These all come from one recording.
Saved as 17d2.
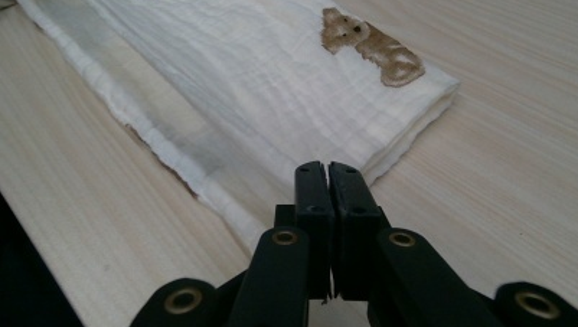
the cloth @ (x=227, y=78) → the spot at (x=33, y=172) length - 110 millimetres.
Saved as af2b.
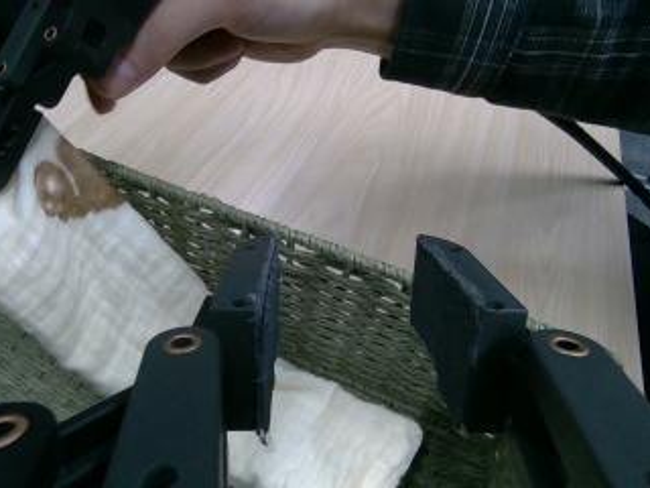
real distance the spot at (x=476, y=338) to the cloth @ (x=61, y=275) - 168 millimetres.
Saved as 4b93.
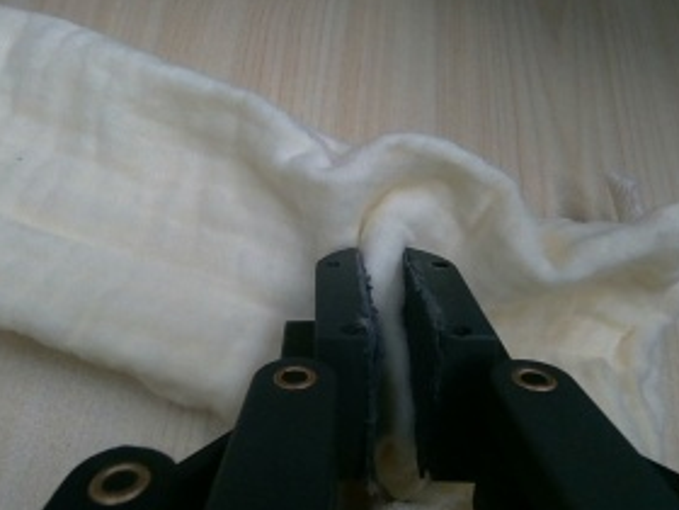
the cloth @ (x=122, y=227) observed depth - 99 millimetres.
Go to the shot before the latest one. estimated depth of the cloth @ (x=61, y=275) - 177 millimetres.
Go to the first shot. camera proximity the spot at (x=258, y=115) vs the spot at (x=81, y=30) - The spot at (x=258, y=115).
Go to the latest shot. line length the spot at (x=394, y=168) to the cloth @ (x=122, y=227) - 58 millimetres.
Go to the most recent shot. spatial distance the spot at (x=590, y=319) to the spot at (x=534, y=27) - 113 millimetres.
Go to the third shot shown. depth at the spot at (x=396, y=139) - 123 millimetres.
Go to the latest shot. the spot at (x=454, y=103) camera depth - 153 millimetres.
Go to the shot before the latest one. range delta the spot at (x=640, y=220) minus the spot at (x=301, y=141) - 85 millimetres.
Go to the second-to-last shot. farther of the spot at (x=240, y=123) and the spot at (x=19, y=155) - The spot at (x=240, y=123).
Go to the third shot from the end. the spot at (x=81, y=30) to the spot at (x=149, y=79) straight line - 76 millimetres.
